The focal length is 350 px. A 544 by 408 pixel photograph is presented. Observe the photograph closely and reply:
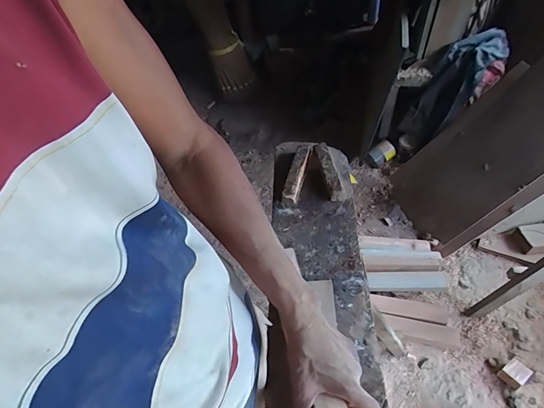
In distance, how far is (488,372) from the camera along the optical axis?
3.949 feet

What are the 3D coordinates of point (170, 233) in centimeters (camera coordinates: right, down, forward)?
(-9.3, 2.7, 31.6)

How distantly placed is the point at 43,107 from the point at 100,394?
0.177 m

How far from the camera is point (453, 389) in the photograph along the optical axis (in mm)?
1181

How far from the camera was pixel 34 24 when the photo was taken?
0.603ft

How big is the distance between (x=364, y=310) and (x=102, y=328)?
1.894 feet

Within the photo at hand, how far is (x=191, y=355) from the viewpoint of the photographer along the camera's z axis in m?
0.292

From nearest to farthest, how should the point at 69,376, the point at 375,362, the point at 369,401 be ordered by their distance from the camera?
the point at 69,376
the point at 369,401
the point at 375,362

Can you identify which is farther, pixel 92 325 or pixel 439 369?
pixel 439 369

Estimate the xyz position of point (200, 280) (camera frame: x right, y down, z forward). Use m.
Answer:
(-0.067, 0.072, 0.325)

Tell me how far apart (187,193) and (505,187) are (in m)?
1.385

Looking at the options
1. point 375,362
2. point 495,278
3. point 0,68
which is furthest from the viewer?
point 495,278

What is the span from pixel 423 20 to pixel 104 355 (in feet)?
4.715

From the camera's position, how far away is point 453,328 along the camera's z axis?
1.287 m

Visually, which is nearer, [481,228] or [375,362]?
[375,362]

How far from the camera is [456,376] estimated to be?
1202 millimetres

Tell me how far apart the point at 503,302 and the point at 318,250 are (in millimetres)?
817

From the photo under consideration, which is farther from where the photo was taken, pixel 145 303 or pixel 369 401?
pixel 369 401

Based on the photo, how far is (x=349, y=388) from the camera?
439 millimetres

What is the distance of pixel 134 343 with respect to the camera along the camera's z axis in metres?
0.248

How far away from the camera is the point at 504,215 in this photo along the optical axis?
4.511 feet

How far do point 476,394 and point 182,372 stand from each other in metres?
1.276

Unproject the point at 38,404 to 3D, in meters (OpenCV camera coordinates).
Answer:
(-0.126, 0.108, 0.186)
